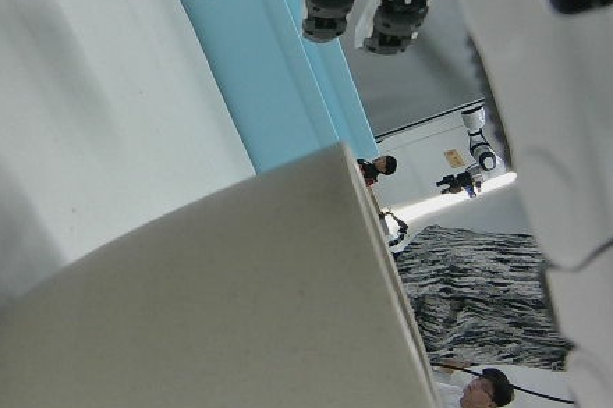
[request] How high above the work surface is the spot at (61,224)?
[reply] 0.0 centimeters.
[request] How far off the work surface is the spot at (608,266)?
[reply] 15.1 centimeters.
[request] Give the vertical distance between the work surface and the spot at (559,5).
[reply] 14.6 centimeters.
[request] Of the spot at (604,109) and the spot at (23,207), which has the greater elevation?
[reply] The spot at (604,109).
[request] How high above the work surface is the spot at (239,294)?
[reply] 7.6 centimeters.
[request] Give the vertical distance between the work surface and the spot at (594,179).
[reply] 15.2 centimeters.
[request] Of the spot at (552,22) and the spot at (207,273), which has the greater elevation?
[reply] The spot at (552,22).
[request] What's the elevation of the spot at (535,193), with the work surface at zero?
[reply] 14.3 centimeters.
